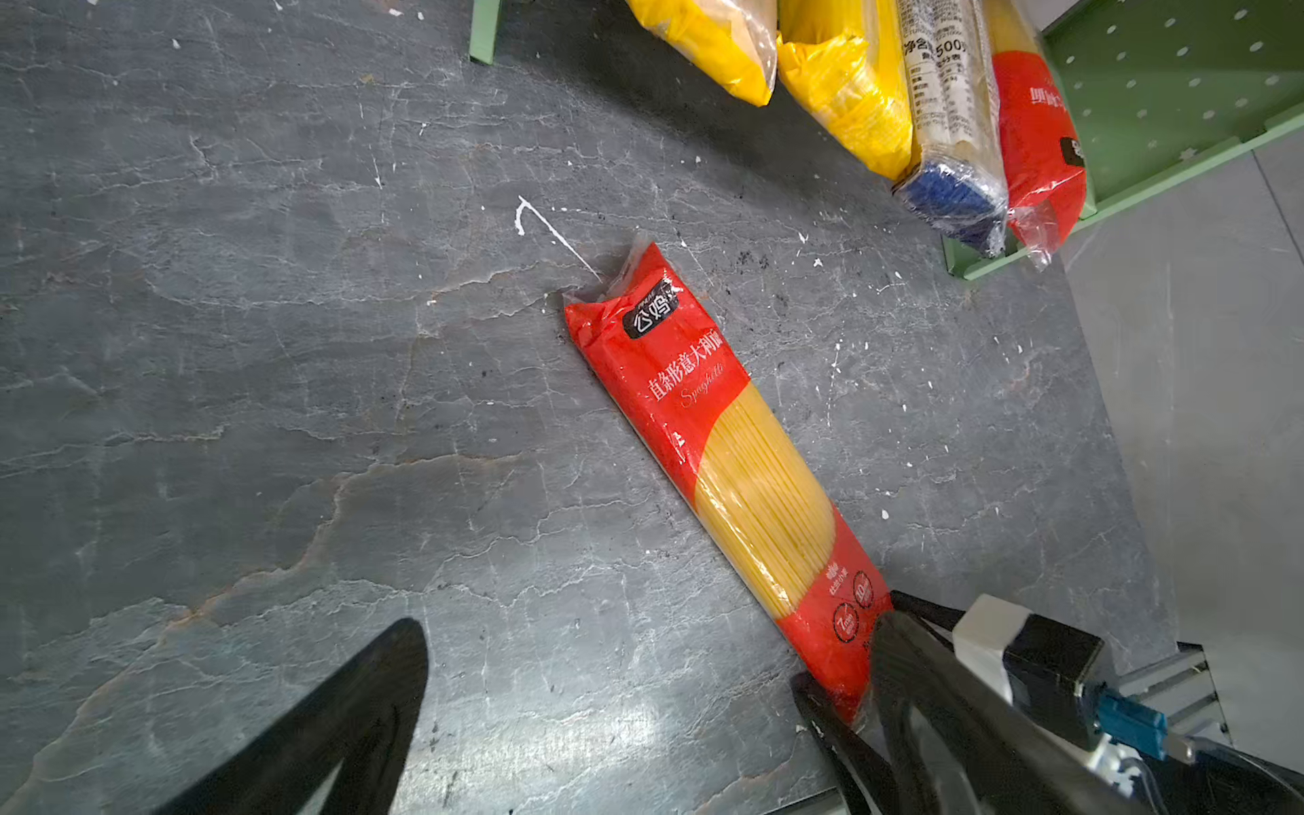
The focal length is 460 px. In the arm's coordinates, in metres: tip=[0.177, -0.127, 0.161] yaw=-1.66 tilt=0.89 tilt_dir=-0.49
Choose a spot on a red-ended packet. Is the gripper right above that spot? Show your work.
Red-ended packet: pixel (649, 341)
Spot straight below the gripper: (510, 594)
Gap right in the picture ≈ 0.063 m
Gap up in the picture ≈ 0.129 m
Picture right, in the arm's axes = (cos(yaw), sin(yaw)) = (cos(-1.66), sin(-1.66)) = (-0.089, -0.996)
Picture up, in the arm's axes = (-sin(yaw), cos(yaw)) = (0.996, -0.089)
Move = gap right × picture right + gap up × picture up = 0.063 × (-0.089, -0.996) + 0.129 × (0.996, -0.089) = (0.123, -0.074) m
Target = tip + move = (0.177, -0.127) + (0.123, -0.074) = (0.300, -0.201) m
Length of the move = √(0.123² + (-0.074)²) = 0.144 m
Lined up (within 0.02 m)? 0.144 ≥ 0.02, so no
